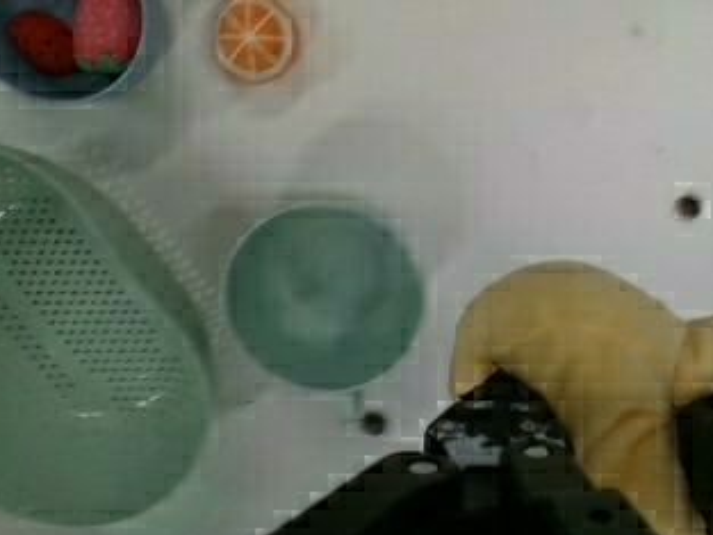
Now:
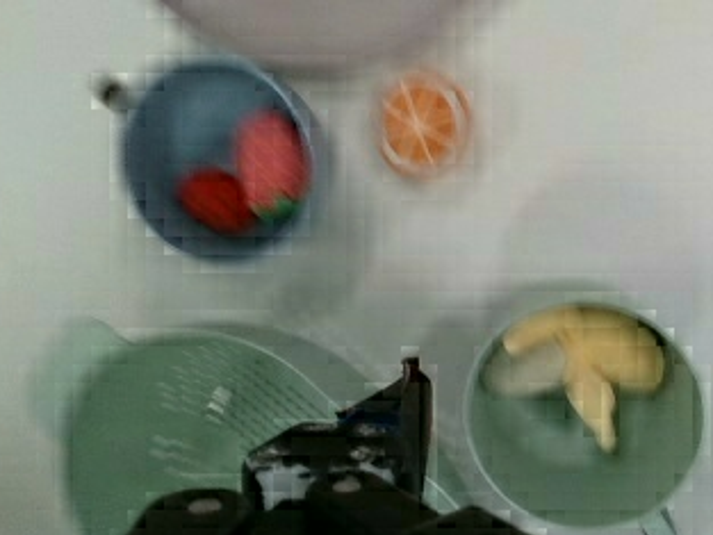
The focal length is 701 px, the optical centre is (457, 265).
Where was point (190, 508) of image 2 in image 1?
on the gripper
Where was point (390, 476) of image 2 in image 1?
on the gripper
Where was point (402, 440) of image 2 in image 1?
on the gripper
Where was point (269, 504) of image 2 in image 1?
on the gripper
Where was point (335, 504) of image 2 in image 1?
on the gripper
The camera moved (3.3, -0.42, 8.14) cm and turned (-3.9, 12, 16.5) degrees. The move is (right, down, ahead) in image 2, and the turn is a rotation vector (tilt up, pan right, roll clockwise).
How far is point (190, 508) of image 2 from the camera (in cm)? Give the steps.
Match in image 1: it moves with the camera, so can't triangulate
Depth ≈ 9.4 cm
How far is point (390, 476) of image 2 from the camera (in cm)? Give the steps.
Match in image 1: it moves with the camera, so can't triangulate
Depth ≈ 10.9 cm
